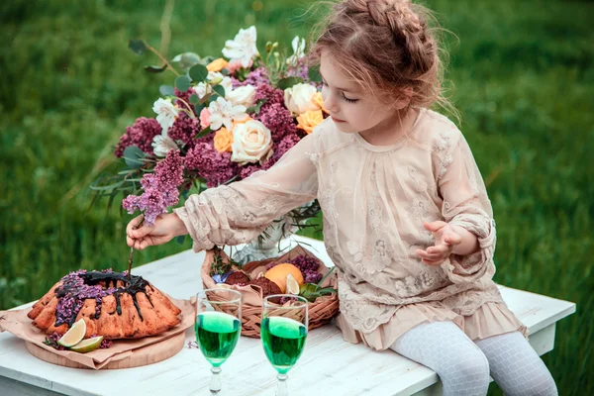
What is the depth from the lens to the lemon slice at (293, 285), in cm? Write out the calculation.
Edge pixels: (291, 274), (291, 294)
True size across the view ≈ 6.0 cm
Size in the image = 294 - 274 = 20 px
Focal length ≈ 910 px
Depth = focal length · true size / size in the image = 910 · 6.0 / 20 = 273.0 cm
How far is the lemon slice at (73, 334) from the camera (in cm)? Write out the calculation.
Edge pixels: (84, 320), (61, 345)
True size across the view ≈ 8.9 cm
Size in the image = √((84 - 61)² + (345 - 320)²) = 34 px
Depth = focal length · true size / size in the image = 910 · 8.9 / 34 = 238.2 cm
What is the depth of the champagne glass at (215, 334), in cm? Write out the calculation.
Edge pixels: (219, 288), (215, 393)
True size across the view ≈ 23.8 cm
Size in the image = √((219 - 215)² + (393 - 288)²) = 105 px
Depth = focal length · true size / size in the image = 910 · 23.8 / 105 = 206.3 cm
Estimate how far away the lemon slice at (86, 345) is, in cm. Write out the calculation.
Edge pixels: (69, 348), (103, 340)
True size across the view ≈ 9.1 cm
Size in the image = √((103 - 69)² + (348 - 340)²) = 35 px
Depth = focal length · true size / size in the image = 910 · 9.1 / 35 = 236.6 cm
